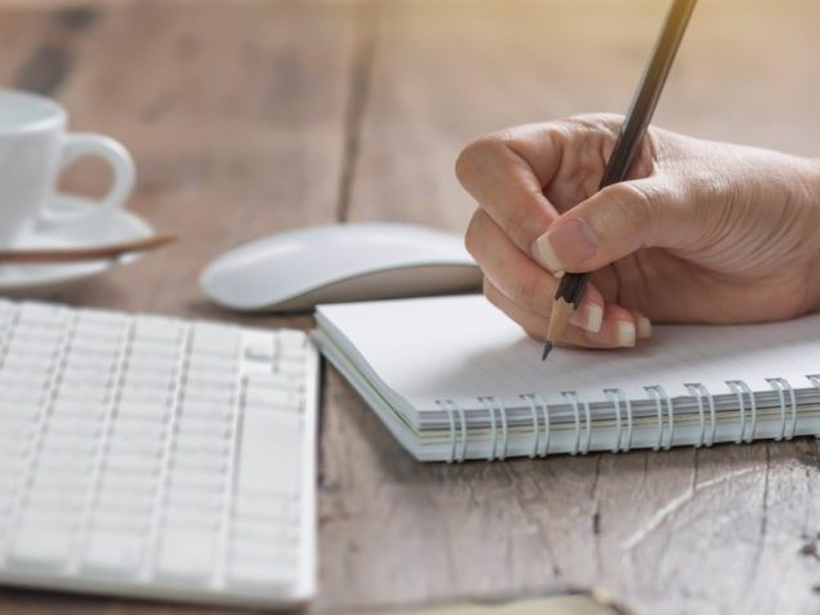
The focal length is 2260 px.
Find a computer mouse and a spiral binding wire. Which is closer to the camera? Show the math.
Computer mouse: at (339, 267), depth ≈ 87.9 cm
Spiral binding wire: at (712, 413), depth ≈ 75.2 cm
Depths: 75.2 < 87.9
Answer: spiral binding wire
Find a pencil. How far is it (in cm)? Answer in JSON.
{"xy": [638, 116], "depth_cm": 81.2}
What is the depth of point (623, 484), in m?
0.728
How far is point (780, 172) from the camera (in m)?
0.840
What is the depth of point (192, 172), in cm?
109.5
